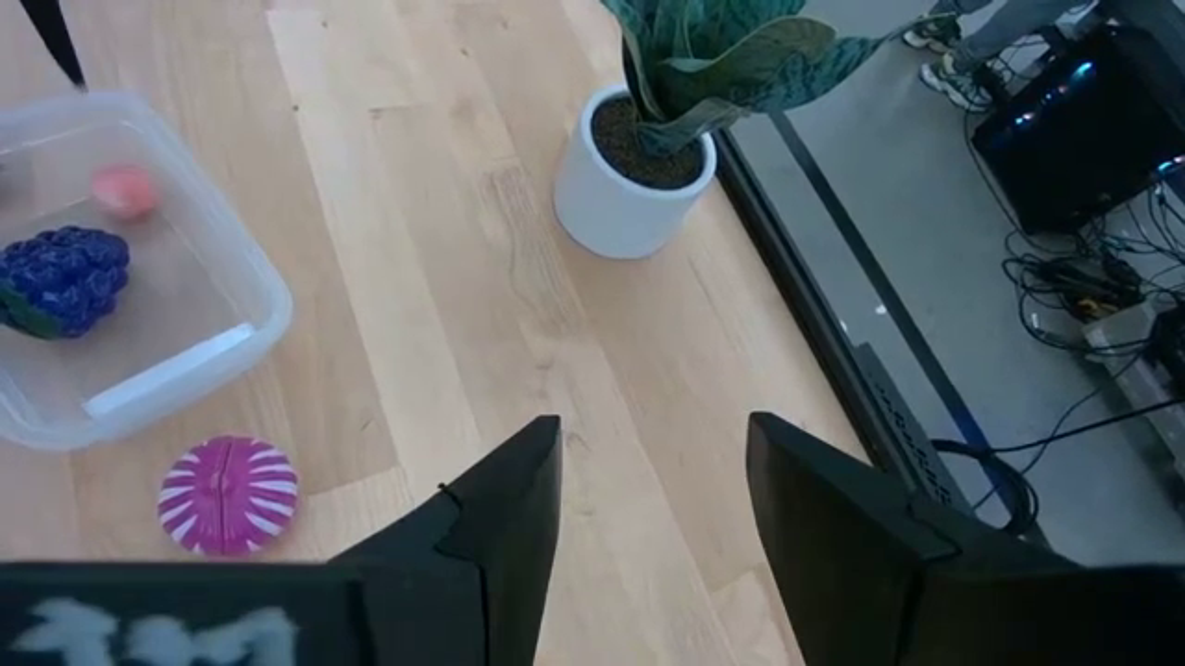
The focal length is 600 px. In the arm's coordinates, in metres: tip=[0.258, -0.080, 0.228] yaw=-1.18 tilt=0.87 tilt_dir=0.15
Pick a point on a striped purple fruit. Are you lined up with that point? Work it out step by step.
Striped purple fruit: pixel (228, 489)
Spot straight below the gripper: (491, 570)
Gap right in the image ~ -0.122 m
Gap up in the image ~ 0.024 m
Image right, in the arm's axes = (cos(yaw), sin(yaw)) = (cos(-1.18), sin(-1.18)) = (0.381, -0.925)
Image up, in the arm's axes = (-sin(yaw), cos(yaw)) = (0.925, 0.381)
Move = gap right * image right + gap up * image up = -0.122 * (0.381, -0.925) + 0.024 * (0.925, 0.381) = (-0.024, 0.122) m
Target = tip + move = (0.258, -0.080) + (-0.024, 0.122) = (0.234, 0.042) m
Length of the move = sqrt((-0.024)**2 + 0.122**2) = 0.124 m
Lined up (within 0.02 m)? 0.124 >= 0.02, so no
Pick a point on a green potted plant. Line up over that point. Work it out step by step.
Green potted plant: pixel (726, 58)
Spot straight below the gripper: (491, 570)
Gap right in the image ~ 0.059 m
Gap up in the image ~ 0.182 m
Image right, in the arm's axes = (cos(yaw), sin(yaw)) = (cos(-1.18), sin(-1.18)) = (0.381, -0.925)
Image up, in the arm's axes = (-sin(yaw), cos(yaw)) = (0.925, 0.381)
Move = gap right * image right + gap up * image up = 0.059 * (0.381, -0.925) + 0.182 * (0.925, 0.381) = (0.191, 0.015) m
Target = tip + move = (0.258, -0.080) + (0.191, 0.015) = (0.449, -0.065) m
Length of the move = sqrt(0.191**2 + 0.015**2) = 0.192 m
Already lined up (within 0.02 m)? 0.192 >= 0.02, so no
